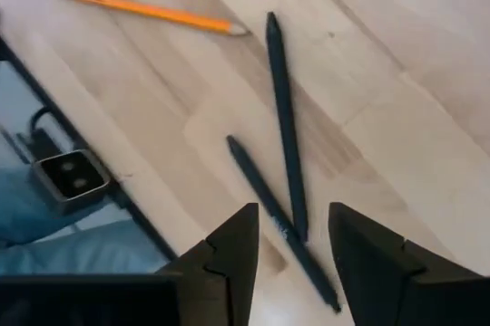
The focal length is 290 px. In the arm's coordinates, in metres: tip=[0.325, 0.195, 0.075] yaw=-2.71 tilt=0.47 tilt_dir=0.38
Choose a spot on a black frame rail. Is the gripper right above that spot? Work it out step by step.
Black frame rail: at (83, 136)
Going straight down, the gripper lands at: (344, 156)
Offset right in the image ≈ -0.242 m
Offset up in the image ≈ -0.013 m (measured in the arm's xy plane; from this camera angle, the point appears above the landing spot)
Image right, in the arm's axes = (cos(yaw), sin(yaw)) = (cos(-2.71), sin(-2.71)) = (-0.908, -0.418)
Image up, in the arm's axes = (-sin(yaw), cos(yaw)) = (0.418, -0.908)
Move = offset right × image right + offset up × image up = -0.242 × (-0.908, -0.418) + (-0.013) × (0.418, -0.908) = (0.214, 0.113) m
Goal = tip + move = (0.325, 0.195) + (0.214, 0.113) = (0.539, 0.308) m
Distance to move = √(0.214² + 0.113²) = 0.242 m
Lined up (within 0.02 m)? 0.242 ≥ 0.02, so no
